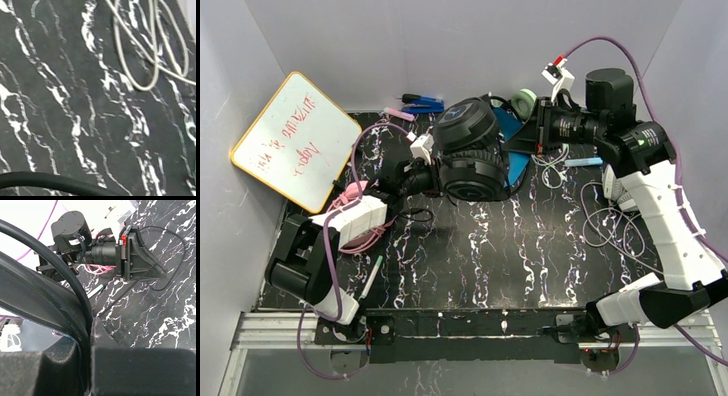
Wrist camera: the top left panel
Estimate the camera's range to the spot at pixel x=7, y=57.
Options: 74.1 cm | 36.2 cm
36.2 cm
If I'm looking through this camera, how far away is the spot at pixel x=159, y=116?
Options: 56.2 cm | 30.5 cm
56.2 cm
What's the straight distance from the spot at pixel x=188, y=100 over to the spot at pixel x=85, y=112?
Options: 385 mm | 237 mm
237 mm
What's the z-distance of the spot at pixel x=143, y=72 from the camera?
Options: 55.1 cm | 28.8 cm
55.1 cm
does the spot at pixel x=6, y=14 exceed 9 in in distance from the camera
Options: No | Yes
Yes
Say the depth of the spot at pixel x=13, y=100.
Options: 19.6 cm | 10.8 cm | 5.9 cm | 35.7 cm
35.7 cm
